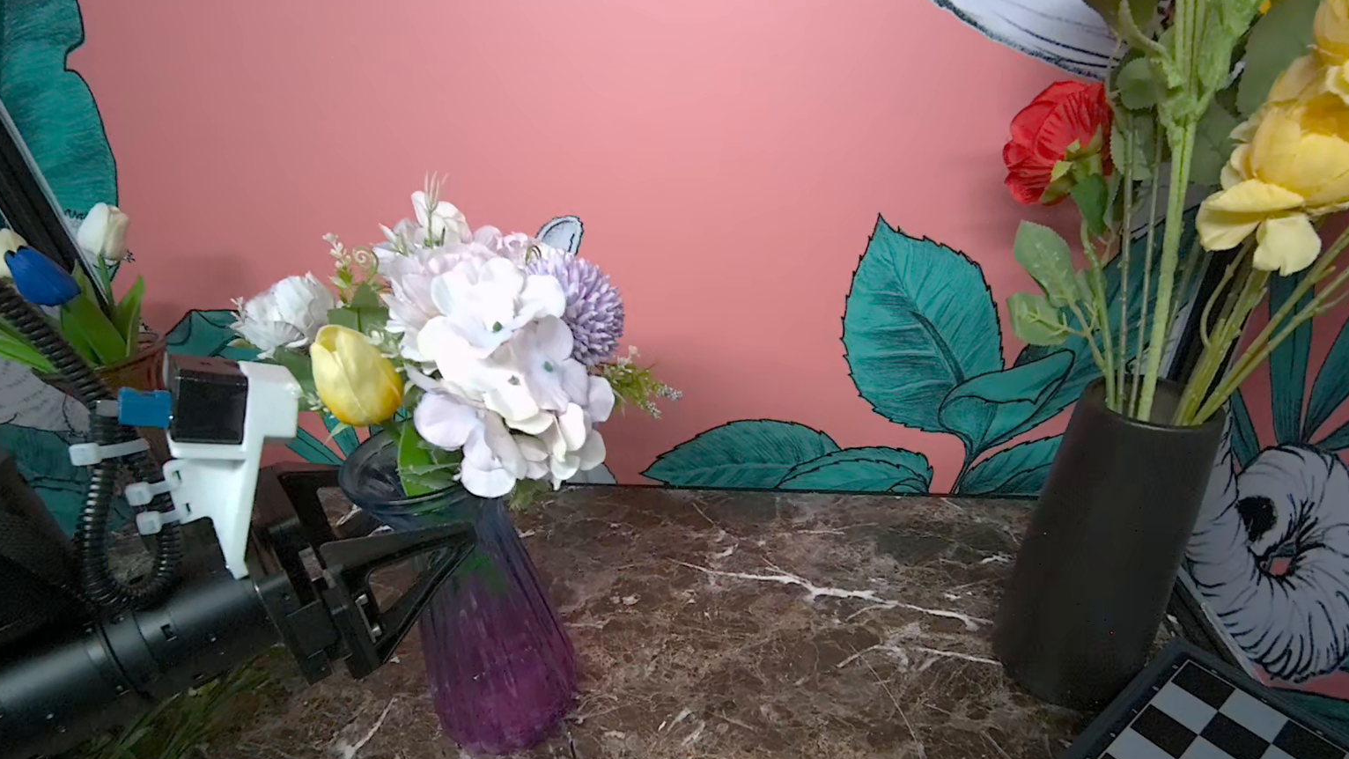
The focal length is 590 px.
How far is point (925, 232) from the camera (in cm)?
55.9
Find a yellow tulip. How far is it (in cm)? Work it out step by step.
Pixel: (361, 386)
Edges: (324, 404), (378, 350)
Apparent span = sqrt((378 - 324)^2 + (404 - 350)^2) = 76 px
Physical span ≈ 3.2 cm
Distance = focal length * physical span / apparent span = 590 * 3.2 / 76 = 24.8 cm
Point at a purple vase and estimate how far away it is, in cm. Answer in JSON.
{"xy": [496, 643], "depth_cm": 38.7}
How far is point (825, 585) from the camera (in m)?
0.552
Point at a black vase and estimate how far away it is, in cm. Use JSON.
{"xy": [1112, 522], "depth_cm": 36.3}
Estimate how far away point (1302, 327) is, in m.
0.464
